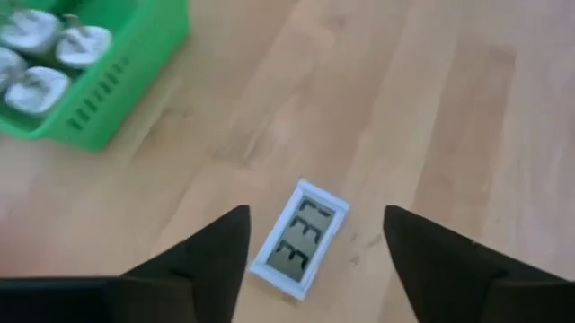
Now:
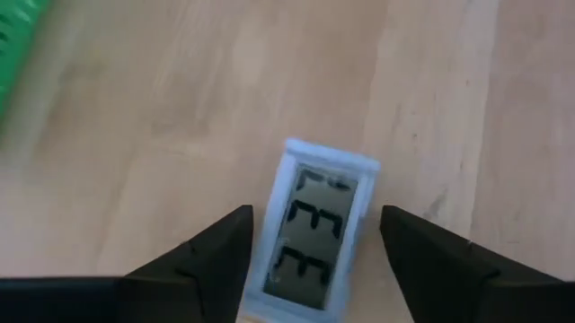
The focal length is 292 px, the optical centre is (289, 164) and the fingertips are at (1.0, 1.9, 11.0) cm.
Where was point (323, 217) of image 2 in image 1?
[311, 229]
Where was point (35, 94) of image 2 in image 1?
[140, 122]
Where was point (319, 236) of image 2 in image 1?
[306, 239]
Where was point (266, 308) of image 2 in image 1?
[265, 272]
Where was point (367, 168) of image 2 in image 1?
[342, 206]
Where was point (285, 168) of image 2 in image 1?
[295, 196]
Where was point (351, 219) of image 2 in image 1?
[327, 232]
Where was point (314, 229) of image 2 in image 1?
[303, 234]
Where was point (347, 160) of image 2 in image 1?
[331, 199]
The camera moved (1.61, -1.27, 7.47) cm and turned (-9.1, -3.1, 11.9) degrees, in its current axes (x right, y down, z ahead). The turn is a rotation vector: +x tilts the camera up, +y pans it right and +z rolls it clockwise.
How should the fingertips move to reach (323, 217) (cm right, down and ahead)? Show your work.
Match in image 1: (311, 229)
Lens distortion: small
With the camera's turn undone = (311, 229) rotated by (9.1, 3.1, -11.9) degrees = (334, 175)
Shift in y = 175 − 217 = -42 px
Pixels from centre = 175 − 164 = 11 px
Depth = (focal length × move down − pixels from centre × move ahead) / shift = (292 × (-1.27) − 11 × 7.47) / (-42) = (-370.84 − 82.17) / (-42) = -453.01 / (-42) = 10.8 cm
Right of the camera = (x − centre x) × depth / focal length = (323 − 289) × 10.8 / 292 = 1.3 cm
Down from the camera = (y − centre y) × depth / focal length = (217 − 164) × 10.8 / 292 = 2.0 cm
Offset = (right, down, depth) − fingertips = (1.3, 2.0, 10.8) − (1.0, 1.9, 11.0) = (0.3, 0.1, -0.2) cm
Between the fingers? yes
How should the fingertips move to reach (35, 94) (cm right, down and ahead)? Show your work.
Match in image 1: (140, 122)
Lens distortion: small
With the camera's turn undone = (140, 122) rotated by (9.1, 3.1, -11.9) degrees = (145, 106)
Shift in x = 145 − 35 = 110 px
Pixels from centre = 145 − 289 = -144 px
Depth = (focal length × move right − pixels from centre × move ahead) / shift = (292 × 1.61 − (-144) × 7.47) / 110 = (470.12 − (-1075.68)) / 110 = 1545.8 / 110 = 14.1 cm
Right of the camera ≈ -12.5 cm
Down from the camera ≈ -3.4 cm
Offset = (right, down, depth) − fingertips = (-12.5, -3.4, 14.1) − (1.0, 1.9, 11.0) = (-13.5, -5.3, 3.1) cm
Between the fingers? no
